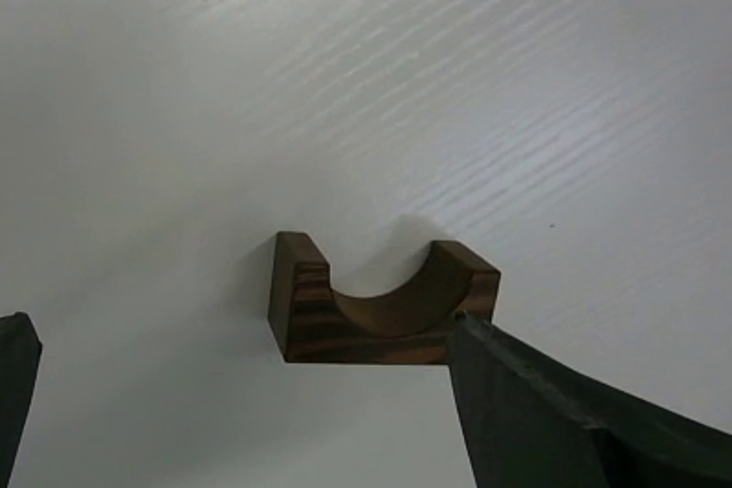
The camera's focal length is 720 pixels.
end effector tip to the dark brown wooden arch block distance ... 0.081m
